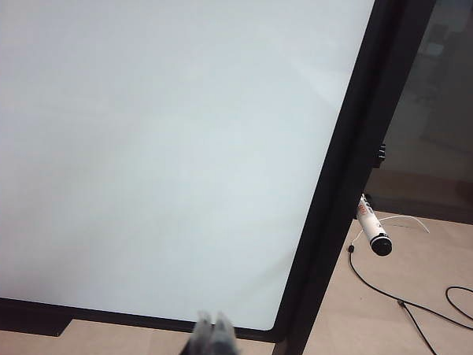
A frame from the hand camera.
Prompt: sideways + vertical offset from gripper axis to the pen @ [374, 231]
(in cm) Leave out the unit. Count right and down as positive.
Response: (11.0, 10.1)

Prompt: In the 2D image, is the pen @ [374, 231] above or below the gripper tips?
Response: above

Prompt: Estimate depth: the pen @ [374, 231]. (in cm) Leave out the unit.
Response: 29.2

